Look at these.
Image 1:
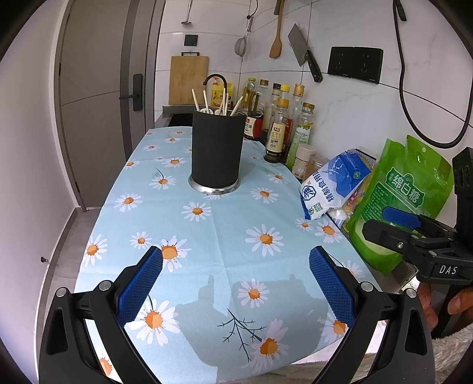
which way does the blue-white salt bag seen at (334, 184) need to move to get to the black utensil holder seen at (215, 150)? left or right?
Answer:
left
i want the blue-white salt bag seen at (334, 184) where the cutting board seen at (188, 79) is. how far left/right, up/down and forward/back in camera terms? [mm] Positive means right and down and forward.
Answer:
(-544, -781, 678)
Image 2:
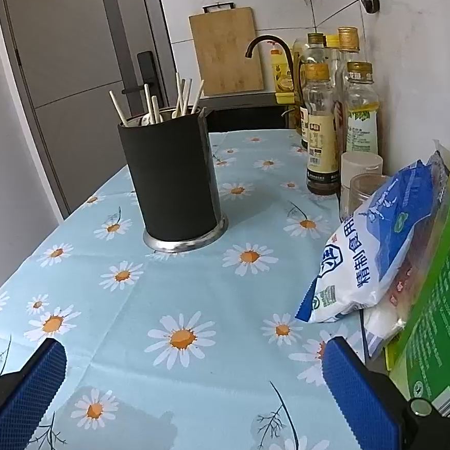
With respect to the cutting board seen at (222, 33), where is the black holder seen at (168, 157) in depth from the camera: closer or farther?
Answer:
closer
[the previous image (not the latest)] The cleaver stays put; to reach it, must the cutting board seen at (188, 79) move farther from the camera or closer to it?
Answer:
closer
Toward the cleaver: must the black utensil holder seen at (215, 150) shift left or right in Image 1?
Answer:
right
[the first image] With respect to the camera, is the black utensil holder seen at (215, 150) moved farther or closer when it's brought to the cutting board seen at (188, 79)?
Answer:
farther
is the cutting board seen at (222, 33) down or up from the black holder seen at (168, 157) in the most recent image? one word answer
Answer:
up
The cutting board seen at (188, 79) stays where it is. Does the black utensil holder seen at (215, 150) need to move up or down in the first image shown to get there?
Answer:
up
